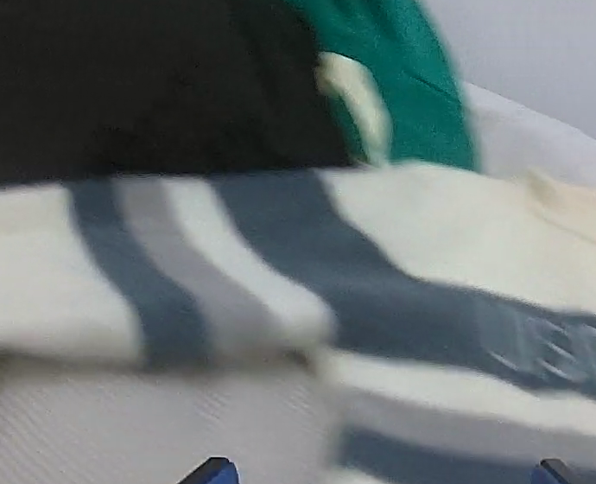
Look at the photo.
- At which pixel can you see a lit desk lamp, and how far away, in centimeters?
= not in the image
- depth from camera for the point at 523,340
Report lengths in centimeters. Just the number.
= 41.6
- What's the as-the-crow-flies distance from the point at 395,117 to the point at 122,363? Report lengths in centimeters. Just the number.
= 38.1
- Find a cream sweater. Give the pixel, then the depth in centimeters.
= 472,313, 42.9 centimetres
